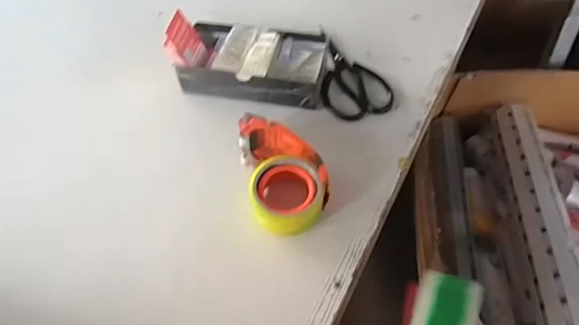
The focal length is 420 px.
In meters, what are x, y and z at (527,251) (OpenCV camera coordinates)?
(0.479, 0.178, 0.849)

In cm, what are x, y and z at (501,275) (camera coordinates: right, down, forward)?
(44.8, 23.8, 89.3)

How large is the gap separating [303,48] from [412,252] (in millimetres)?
665

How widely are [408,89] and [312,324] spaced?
385mm

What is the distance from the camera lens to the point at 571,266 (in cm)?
78.1

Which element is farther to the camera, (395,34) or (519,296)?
(519,296)

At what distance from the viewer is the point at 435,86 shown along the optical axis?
657 mm

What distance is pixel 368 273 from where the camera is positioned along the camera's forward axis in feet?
3.601

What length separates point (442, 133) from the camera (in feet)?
3.518

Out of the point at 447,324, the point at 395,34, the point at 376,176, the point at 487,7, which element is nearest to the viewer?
the point at 447,324

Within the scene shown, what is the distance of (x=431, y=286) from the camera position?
36.5 cm

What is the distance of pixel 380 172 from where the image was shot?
0.572 metres

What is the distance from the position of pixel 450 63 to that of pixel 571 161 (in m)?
0.668

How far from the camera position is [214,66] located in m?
0.607

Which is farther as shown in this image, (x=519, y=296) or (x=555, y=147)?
(x=555, y=147)

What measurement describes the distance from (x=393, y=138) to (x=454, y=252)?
43.2cm

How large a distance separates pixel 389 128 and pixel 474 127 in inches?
24.98

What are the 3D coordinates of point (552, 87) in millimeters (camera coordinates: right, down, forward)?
(797, -228, 1281)

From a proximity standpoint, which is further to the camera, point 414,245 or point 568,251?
point 414,245

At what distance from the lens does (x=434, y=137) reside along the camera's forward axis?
3.540 ft

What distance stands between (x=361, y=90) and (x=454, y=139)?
20.23 inches

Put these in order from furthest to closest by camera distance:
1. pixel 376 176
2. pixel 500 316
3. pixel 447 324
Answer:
1. pixel 500 316
2. pixel 376 176
3. pixel 447 324

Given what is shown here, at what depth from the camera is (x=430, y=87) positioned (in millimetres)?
655
